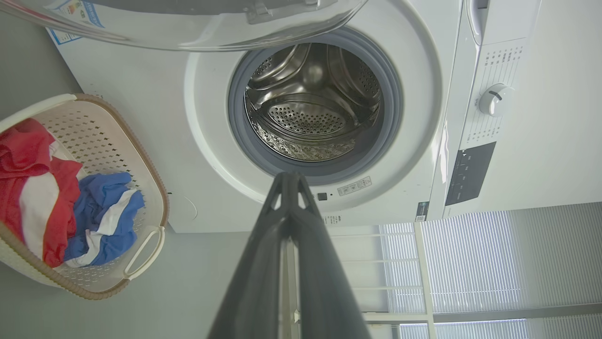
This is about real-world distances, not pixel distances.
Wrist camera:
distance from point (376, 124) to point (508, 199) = 0.42 m
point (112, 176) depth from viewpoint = 0.46 m
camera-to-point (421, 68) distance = 0.40 m
